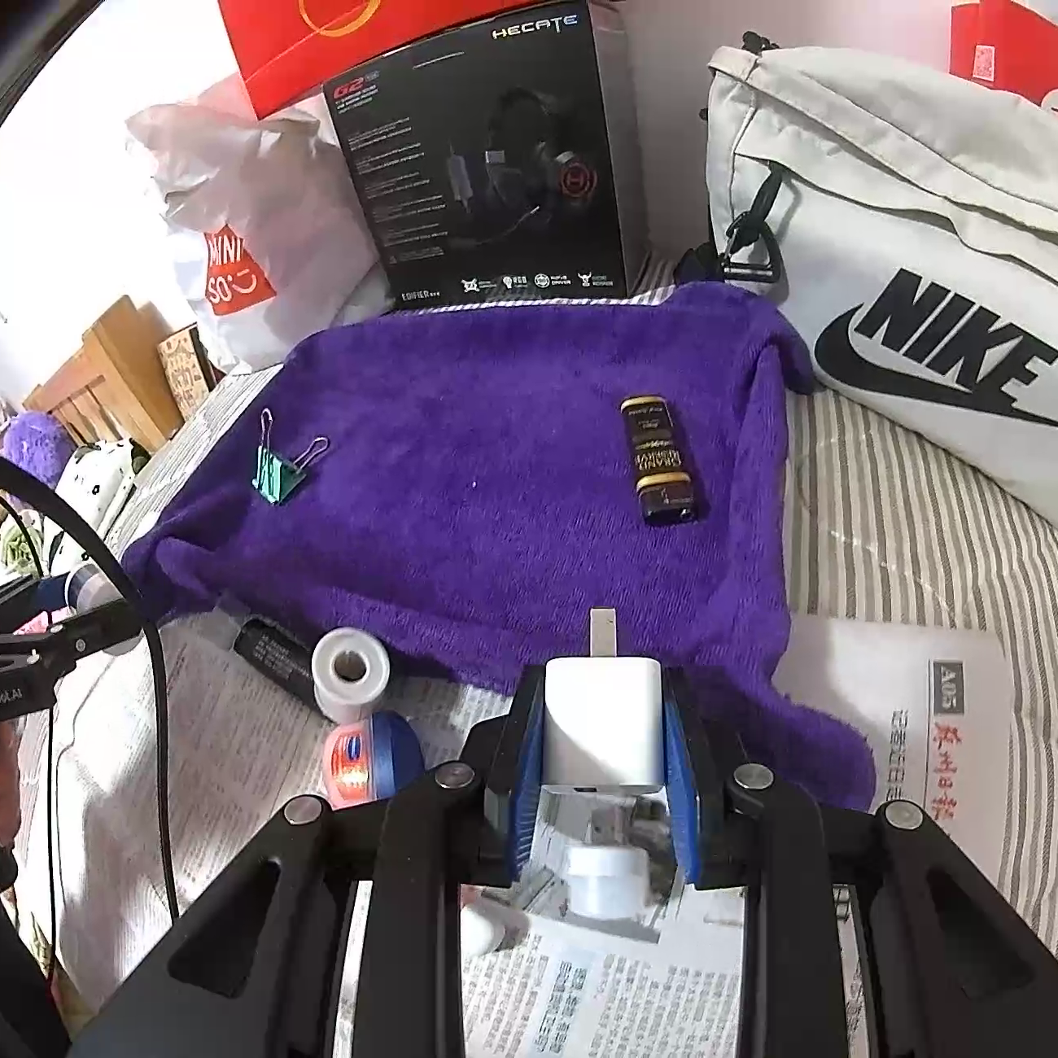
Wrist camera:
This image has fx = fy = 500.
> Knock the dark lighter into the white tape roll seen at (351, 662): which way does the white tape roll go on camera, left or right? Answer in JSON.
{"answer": "left"}
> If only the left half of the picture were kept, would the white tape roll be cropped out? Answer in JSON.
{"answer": "no"}
